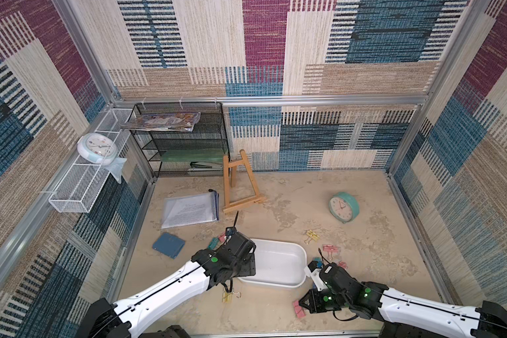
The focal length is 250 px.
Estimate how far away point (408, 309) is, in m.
0.537
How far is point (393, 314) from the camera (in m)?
0.554
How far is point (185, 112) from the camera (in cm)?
96.1
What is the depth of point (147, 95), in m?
0.939
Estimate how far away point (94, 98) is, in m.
0.865
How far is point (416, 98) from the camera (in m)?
0.954
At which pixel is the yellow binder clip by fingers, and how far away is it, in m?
(314, 237), 0.983 m
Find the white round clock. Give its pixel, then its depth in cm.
(98, 148), 76.4 cm
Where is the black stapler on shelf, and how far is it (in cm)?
(193, 164), 112.6 cm
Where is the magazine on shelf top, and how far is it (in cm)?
(164, 122), 87.9 cm
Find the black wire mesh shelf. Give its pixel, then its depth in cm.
(176, 139), 109.1 cm
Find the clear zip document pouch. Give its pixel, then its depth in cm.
(179, 211), 108.4 cm
